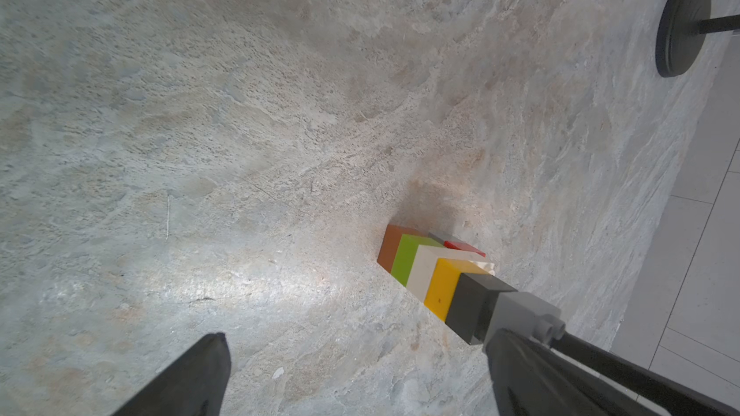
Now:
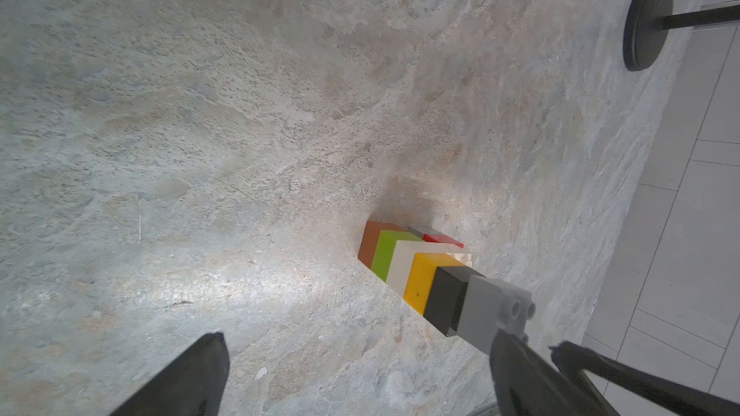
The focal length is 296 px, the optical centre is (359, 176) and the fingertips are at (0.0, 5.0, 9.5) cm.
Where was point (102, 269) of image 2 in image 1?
[131, 262]
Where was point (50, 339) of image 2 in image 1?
[81, 328]
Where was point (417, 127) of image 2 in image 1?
[439, 131]
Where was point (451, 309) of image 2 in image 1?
[475, 318]
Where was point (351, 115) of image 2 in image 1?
[374, 118]
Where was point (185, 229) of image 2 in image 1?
[209, 227]
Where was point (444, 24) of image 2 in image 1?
[469, 28]
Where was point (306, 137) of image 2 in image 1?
[328, 139]
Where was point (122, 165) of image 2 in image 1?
[153, 163]
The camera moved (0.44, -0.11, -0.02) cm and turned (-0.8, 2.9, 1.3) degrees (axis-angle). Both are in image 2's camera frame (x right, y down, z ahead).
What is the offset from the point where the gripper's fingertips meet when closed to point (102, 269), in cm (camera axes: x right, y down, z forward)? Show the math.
Match in image 1: (131, 262)
Lens distortion: small
With the camera's turn undone = (131, 262) rotated by (0.8, -2.9, -1.3) degrees = (109, 267)
Shift in x = 109 - 102 = 7 px, too small to triangulate
Depth: about 15.0 cm
Right of the camera: about -13.1 cm
Down from the camera: about 4.4 cm
Offset = (right, down, depth) - fingertips = (-13.1, 4.4, 15.0) - (0.0, 5.0, 9.5) = (-13.1, -0.6, 5.5) cm
Between the fingers? no
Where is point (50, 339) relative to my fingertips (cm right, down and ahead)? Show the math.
Match in image 1: (81, 328)
Lens distortion: small
With the camera's turn undone = (81, 328) rotated by (0.8, -2.9, -1.3) degrees = (57, 337)
Shift in x = 57 - 50 = 7 px, too small to triangulate
Depth: about 14.5 cm
Right of the camera: about -15.3 cm
Down from the camera: about 7.5 cm
Offset = (right, down, depth) - fingertips = (-15.3, 7.5, 14.5) - (0.0, 5.0, 9.5) = (-15.3, 2.5, 5.0) cm
Between the fingers? no
